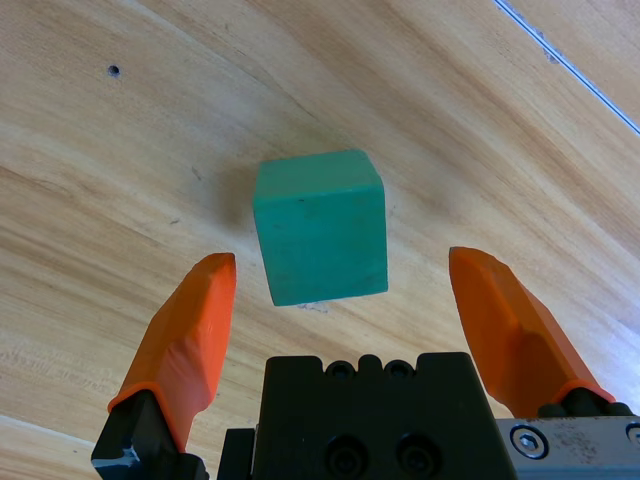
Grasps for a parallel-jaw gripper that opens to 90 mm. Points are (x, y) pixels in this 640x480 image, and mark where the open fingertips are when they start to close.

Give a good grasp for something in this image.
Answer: [[237, 223], [400, 201]]

